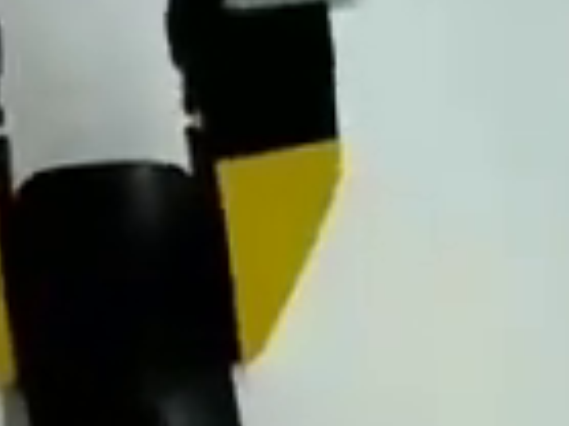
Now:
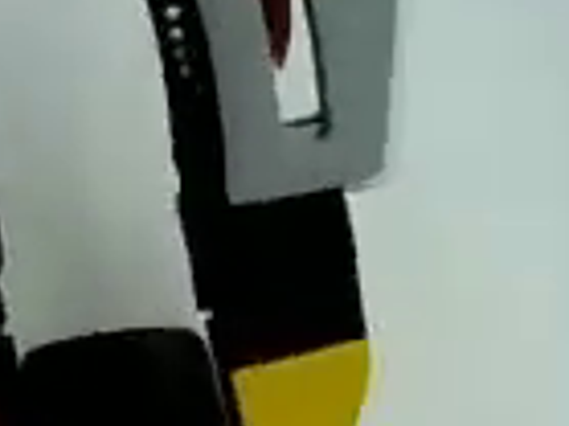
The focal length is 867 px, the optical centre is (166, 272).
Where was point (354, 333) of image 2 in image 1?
[327, 134]
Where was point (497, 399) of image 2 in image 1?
[463, 248]
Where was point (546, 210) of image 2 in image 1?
[511, 90]
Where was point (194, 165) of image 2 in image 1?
out of view
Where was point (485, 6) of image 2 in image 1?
out of view
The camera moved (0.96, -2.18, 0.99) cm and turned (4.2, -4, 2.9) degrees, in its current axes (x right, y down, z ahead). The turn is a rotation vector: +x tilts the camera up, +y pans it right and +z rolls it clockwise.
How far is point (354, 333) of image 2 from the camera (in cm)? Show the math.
Same point in image 1: (327, 134)
Lens distortion: small
Corrected for the turn = (327, 134) rotated by (-4.2, 4, -2.9) degrees = (383, 187)
Shift in y = 187 - 333 = -146 px
Pixels from centre = 187 - 272 = -85 px
Depth = (focal length · move down - pixels from centre · move ahead) / shift = (867 · (-2.18) - (-85) · 0.99) / (-146) = (-1890.06 - (-84.15)) / (-146) = -1805.91 / (-146) = 12.4 cm
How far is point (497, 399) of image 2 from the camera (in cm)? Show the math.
Same point in image 1: (463, 248)
Lens distortion: too large to triangulate
Estimated depth ≈ 16.8 cm
